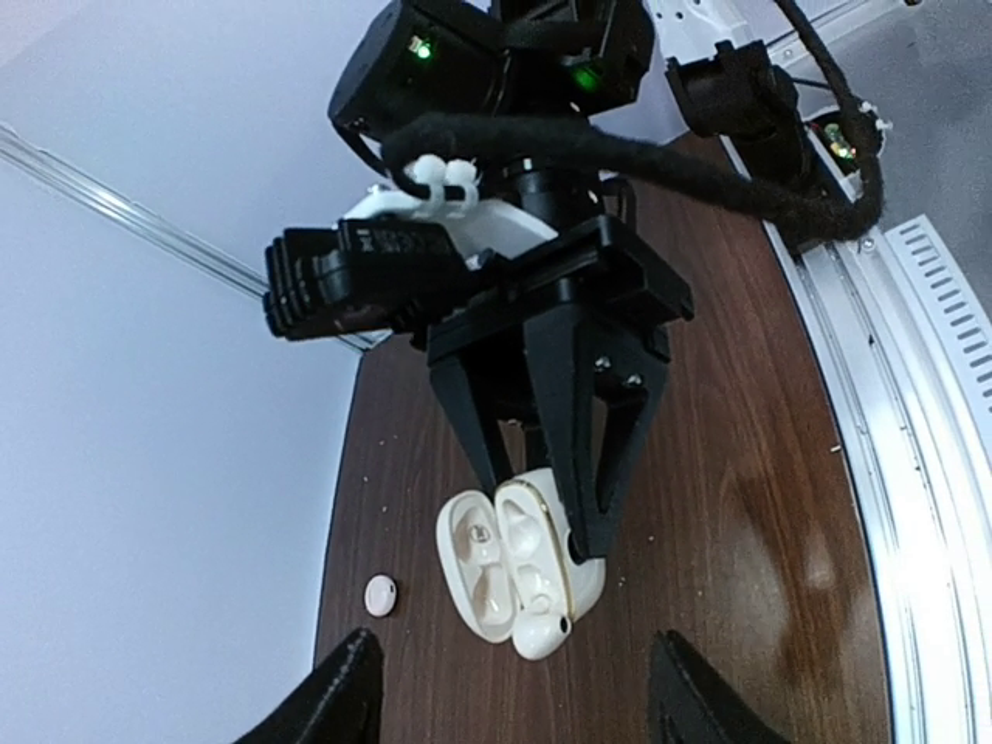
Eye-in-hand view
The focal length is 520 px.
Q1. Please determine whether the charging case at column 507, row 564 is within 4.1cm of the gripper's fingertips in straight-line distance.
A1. no

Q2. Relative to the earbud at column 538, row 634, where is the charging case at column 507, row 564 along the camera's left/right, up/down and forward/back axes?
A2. left by 0.9cm, up by 1.6cm, forward by 2.2cm

